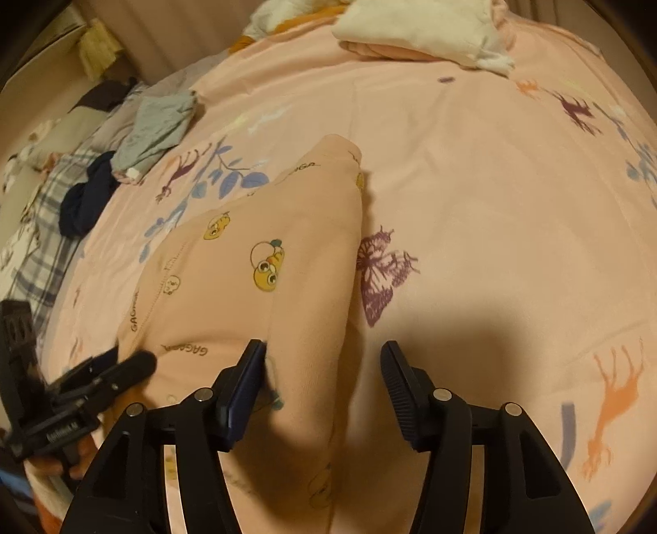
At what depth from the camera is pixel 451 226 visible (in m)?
0.113

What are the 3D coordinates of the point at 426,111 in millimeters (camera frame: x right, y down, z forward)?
(85, -148, 171)

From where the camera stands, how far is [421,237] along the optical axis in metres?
0.115

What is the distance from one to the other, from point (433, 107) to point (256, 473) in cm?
27.8

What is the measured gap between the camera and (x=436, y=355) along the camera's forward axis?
0.089 meters

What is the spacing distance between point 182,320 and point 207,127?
0.432 metres

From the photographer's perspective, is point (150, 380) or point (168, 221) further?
point (168, 221)

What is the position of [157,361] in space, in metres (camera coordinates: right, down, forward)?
(-0.107, 0.050, 0.128)

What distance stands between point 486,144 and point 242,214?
17.0cm

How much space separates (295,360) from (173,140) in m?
0.586

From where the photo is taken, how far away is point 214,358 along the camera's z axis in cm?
11.6

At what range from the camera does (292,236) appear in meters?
0.114

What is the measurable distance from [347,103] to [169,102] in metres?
0.543

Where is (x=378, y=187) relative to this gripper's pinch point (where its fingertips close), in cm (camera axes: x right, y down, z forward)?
(2.9, -9.2, 1.1)

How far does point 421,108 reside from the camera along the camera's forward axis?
17.6 cm

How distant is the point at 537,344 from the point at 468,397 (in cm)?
3.7

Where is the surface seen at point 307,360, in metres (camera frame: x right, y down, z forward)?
(-0.007, 0.028, 0.088)

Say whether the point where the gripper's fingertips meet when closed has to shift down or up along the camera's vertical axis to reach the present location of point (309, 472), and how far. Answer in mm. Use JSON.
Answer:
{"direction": "down", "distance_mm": 35}

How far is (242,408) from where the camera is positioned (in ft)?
0.238

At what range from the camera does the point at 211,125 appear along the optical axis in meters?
0.377

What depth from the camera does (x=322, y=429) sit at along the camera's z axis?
81mm

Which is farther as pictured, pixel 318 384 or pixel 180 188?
pixel 180 188

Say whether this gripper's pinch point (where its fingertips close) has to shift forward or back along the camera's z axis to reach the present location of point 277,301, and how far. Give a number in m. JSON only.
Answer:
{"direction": "back", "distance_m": 0.027}

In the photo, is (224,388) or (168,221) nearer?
(224,388)

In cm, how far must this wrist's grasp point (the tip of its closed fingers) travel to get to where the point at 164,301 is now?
10.7

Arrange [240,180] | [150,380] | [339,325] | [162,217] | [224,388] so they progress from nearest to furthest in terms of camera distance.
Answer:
1. [224,388]
2. [339,325]
3. [150,380]
4. [240,180]
5. [162,217]

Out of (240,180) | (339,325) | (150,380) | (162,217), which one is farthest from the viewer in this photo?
(162,217)
